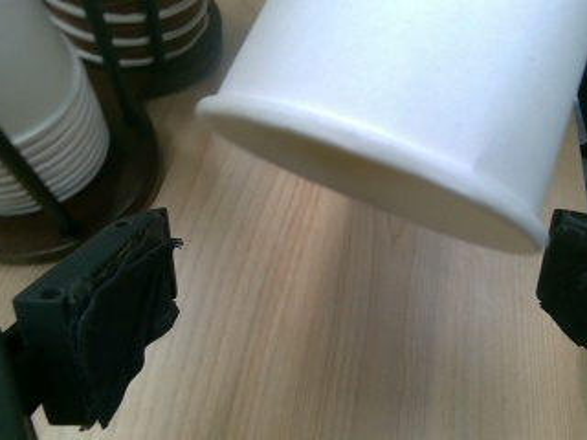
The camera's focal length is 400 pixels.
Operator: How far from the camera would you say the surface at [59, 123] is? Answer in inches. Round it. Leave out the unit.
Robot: 6
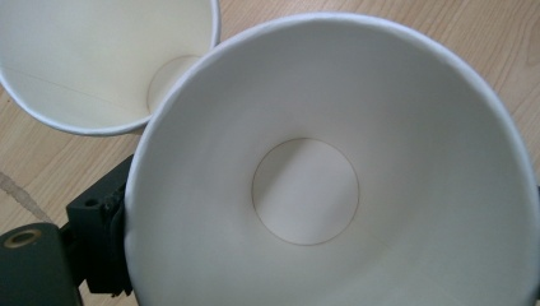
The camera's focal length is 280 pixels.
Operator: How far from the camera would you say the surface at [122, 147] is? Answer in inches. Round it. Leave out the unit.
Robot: 7
